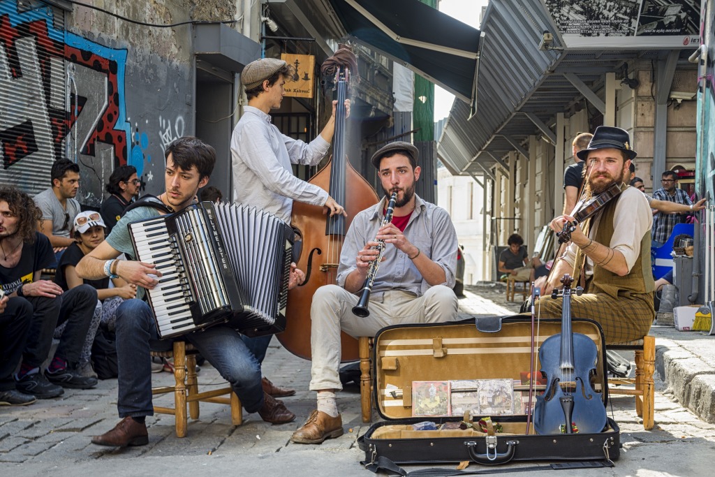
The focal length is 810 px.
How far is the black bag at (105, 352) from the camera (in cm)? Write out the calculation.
Endpoints: (101, 325), (106, 379)
True size ≈ 40.3 cm
Apparent size = √((106 - 101)² + (379 - 325)²) = 54 px
Depth = focal length × true size / apparent size = 810 × 40.3 / 54 = 604.5 cm
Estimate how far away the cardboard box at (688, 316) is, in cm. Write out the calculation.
Endpoints: (673, 308), (699, 308)
True size ≈ 22.2 cm
Apparent size = 699 - 673 = 26 px
Depth = focal length × true size / apparent size = 810 × 22.2 / 26 = 691.6 cm
